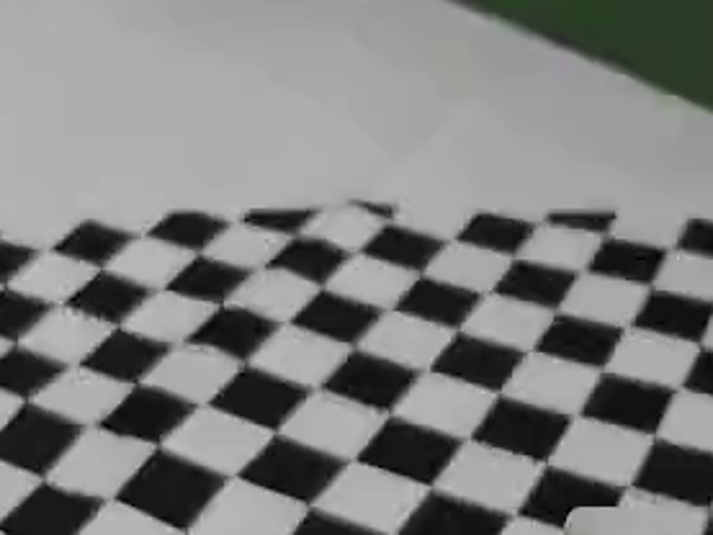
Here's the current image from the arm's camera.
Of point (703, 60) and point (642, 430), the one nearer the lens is point (642, 430).
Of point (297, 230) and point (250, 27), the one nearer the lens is point (297, 230).
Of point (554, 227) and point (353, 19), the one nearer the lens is point (554, 227).
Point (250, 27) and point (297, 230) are 15.2 centimetres apart.
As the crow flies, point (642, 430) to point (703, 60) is 18.2 centimetres.
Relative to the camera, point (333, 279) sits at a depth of 38.4 centimetres.
